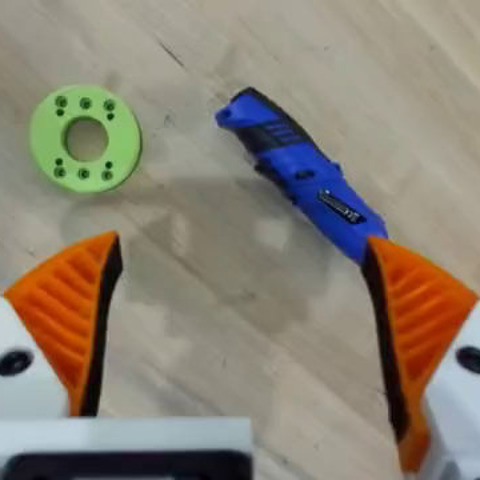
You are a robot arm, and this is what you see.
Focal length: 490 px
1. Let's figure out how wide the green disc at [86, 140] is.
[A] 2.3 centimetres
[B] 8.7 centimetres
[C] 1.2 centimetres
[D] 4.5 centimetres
[B] 8.7 centimetres
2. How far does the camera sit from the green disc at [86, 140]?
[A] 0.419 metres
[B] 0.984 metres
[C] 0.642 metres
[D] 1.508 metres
[A] 0.419 metres
